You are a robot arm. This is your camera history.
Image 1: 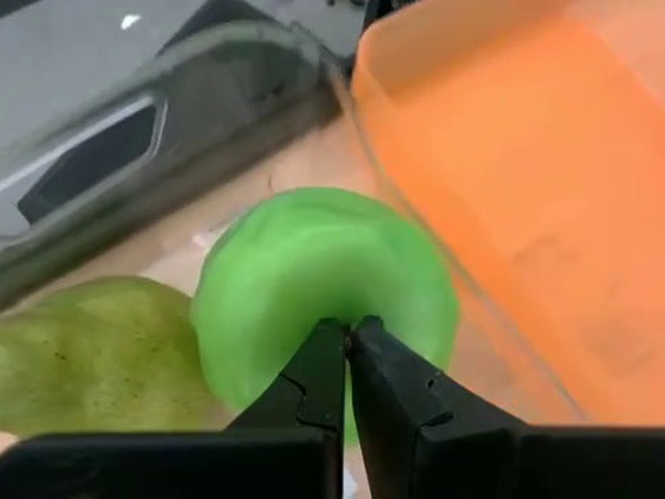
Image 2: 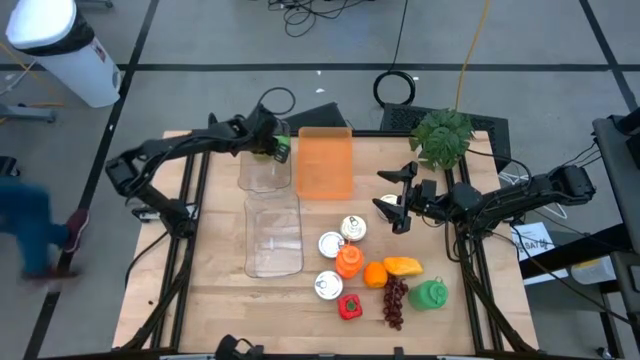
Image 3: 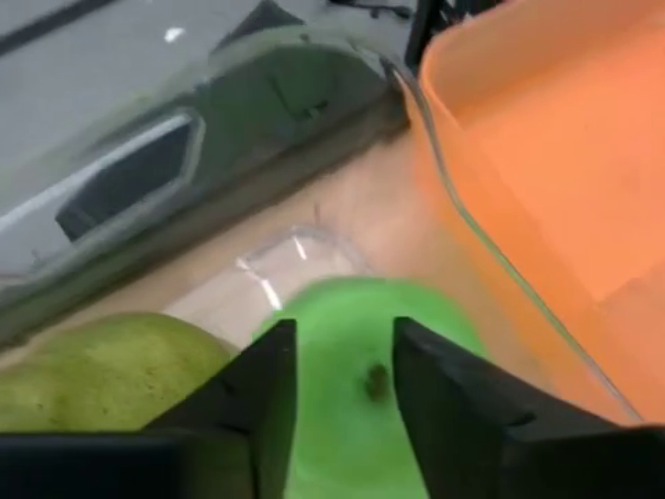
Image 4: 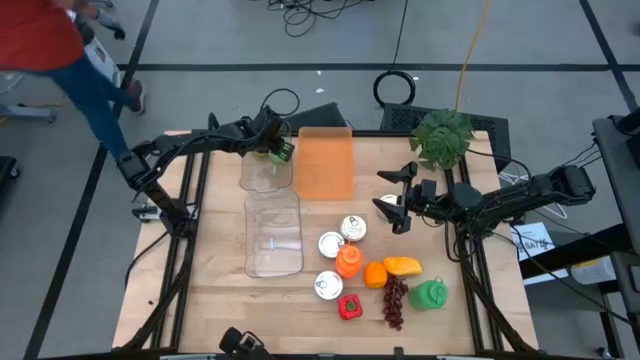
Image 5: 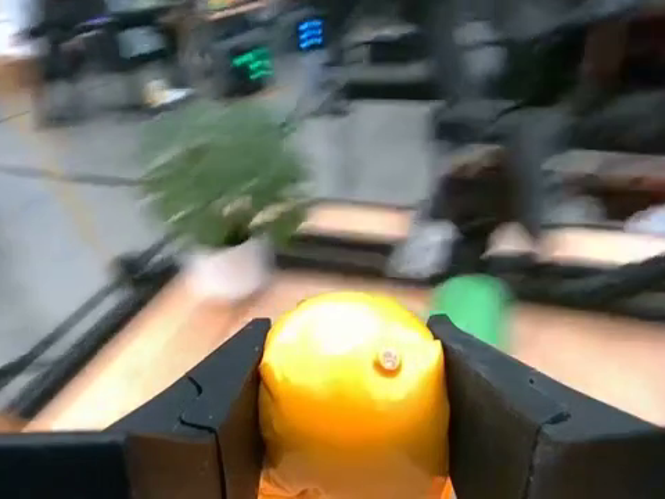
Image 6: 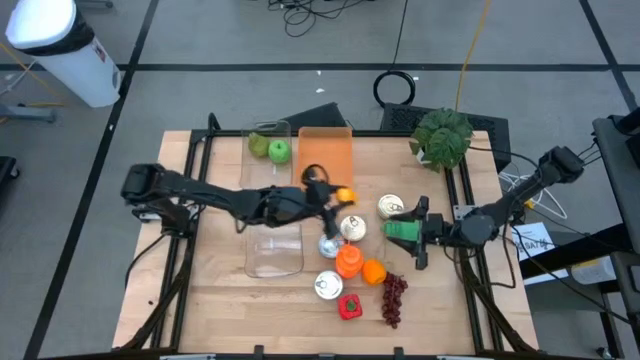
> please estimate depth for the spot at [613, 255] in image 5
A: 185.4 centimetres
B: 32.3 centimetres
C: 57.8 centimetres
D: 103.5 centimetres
C: 57.8 centimetres
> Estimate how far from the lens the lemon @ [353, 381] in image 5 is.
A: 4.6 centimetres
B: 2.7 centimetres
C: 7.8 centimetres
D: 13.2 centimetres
C: 7.8 centimetres
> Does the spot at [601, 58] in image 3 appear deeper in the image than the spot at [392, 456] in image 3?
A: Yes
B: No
A: Yes
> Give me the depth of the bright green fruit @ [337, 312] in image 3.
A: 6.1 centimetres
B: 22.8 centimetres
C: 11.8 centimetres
C: 11.8 centimetres
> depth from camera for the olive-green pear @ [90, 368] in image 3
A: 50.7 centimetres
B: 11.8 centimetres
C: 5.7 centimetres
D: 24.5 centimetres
B: 11.8 centimetres
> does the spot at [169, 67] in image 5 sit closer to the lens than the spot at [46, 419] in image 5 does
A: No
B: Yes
A: No
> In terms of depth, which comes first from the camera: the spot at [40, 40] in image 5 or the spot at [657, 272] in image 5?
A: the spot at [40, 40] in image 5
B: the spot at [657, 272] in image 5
B: the spot at [657, 272] in image 5
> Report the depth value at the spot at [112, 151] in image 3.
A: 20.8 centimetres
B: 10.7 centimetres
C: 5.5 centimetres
A: 20.8 centimetres
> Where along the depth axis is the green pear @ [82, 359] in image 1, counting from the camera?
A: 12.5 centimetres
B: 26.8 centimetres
A: 12.5 centimetres
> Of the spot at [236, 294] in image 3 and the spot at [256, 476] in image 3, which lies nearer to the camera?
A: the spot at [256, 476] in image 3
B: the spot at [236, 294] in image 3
A: the spot at [256, 476] in image 3
